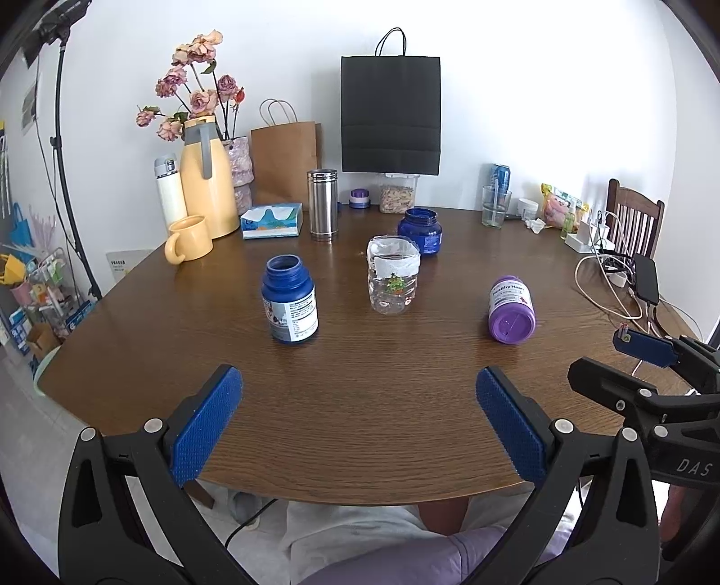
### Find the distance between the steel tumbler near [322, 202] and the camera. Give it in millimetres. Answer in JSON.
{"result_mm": 545}

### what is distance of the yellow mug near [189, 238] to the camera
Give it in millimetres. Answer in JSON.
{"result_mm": 496}

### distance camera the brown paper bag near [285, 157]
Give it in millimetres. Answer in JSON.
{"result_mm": 704}

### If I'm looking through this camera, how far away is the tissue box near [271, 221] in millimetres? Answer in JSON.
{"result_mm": 567}

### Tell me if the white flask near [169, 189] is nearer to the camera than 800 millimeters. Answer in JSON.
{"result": true}

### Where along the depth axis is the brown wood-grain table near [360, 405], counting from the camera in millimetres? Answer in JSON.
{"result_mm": 257}

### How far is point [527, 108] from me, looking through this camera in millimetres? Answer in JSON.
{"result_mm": 614}

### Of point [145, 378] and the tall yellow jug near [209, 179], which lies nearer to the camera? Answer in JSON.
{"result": "point [145, 378]"}

